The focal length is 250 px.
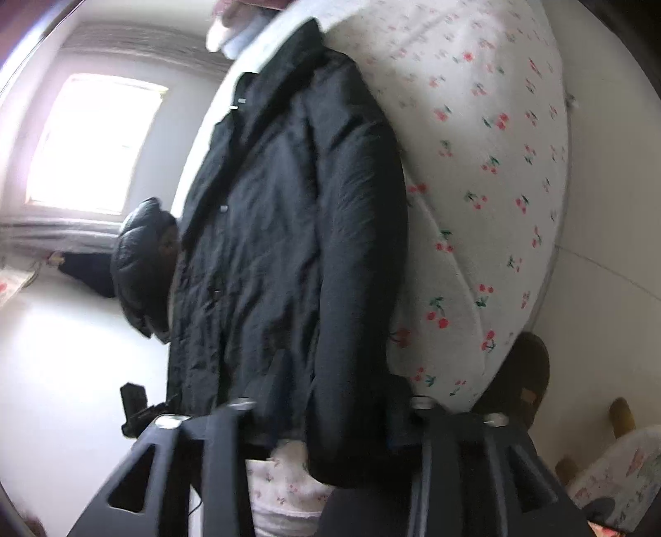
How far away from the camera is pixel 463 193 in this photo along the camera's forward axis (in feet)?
0.409

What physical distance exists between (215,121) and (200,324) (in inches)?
33.87

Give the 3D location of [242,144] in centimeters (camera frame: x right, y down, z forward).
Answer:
(-13.8, -22.4, 33.5)

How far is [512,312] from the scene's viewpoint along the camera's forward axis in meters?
0.132

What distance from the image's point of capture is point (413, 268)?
13.7cm

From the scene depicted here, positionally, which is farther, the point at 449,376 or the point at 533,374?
the point at 533,374

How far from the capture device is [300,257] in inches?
7.27

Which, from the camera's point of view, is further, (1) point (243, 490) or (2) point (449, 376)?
(2) point (449, 376)

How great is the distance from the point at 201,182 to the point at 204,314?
10.79 inches

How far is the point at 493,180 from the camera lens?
0.374 feet

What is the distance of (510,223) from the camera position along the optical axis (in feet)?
0.381

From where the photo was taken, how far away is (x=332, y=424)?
3.55 inches

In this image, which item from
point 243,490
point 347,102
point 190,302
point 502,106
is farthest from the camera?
point 190,302

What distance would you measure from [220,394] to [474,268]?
28.9 cm

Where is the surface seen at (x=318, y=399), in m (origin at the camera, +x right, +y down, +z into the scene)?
(-0.005, 0.047, 0.100)

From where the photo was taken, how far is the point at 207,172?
40.9 cm

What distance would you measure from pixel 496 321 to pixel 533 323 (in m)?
0.358

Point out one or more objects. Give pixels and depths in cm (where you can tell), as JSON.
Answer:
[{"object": "dark puffy garment", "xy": [140, 264], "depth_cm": 64.8}, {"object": "sleeve", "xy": [359, 289], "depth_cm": 11.1}, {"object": "bright window", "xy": [95, 136]}, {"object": "jacket", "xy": [289, 226], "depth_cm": 22.0}]
